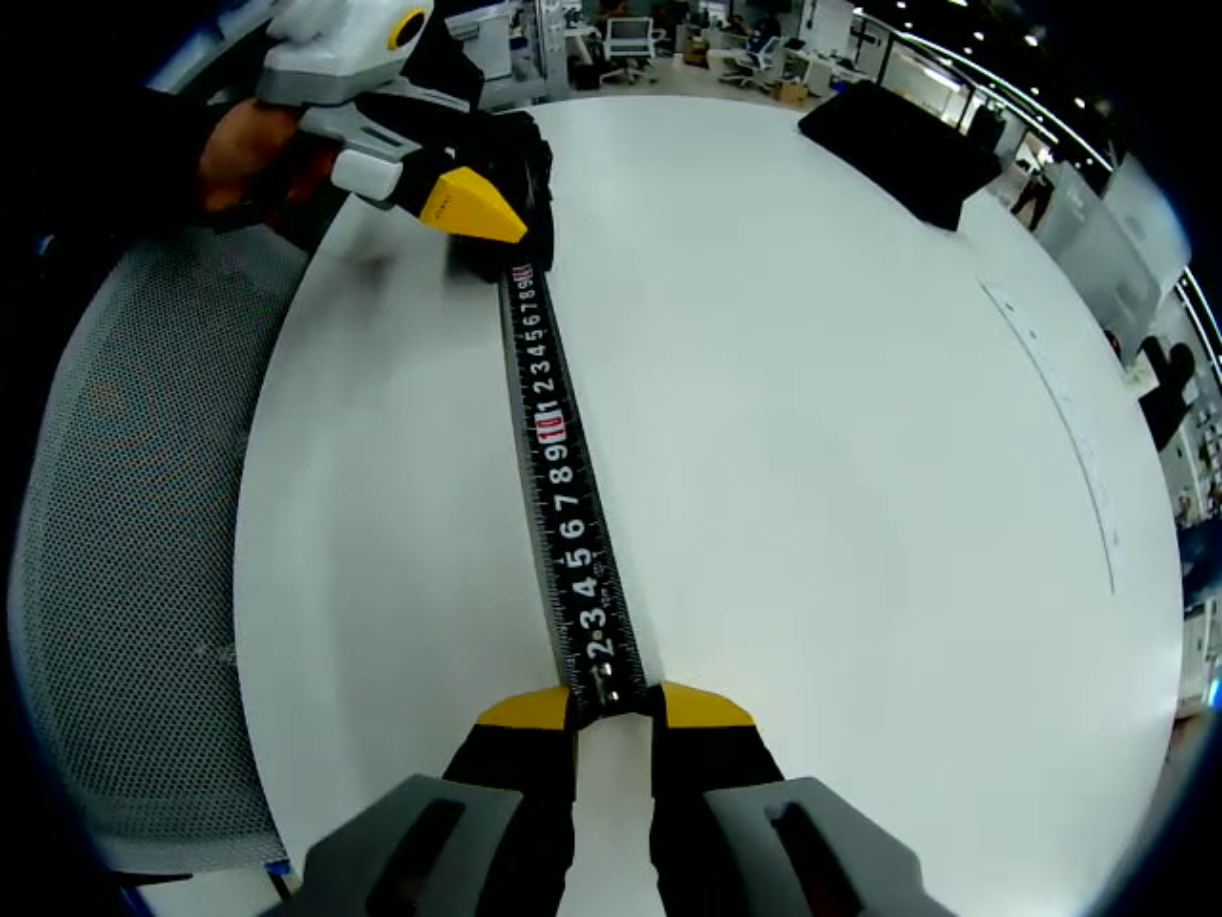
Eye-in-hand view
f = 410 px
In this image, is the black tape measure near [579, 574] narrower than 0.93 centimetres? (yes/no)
No.
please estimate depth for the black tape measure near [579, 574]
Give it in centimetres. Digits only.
11.8
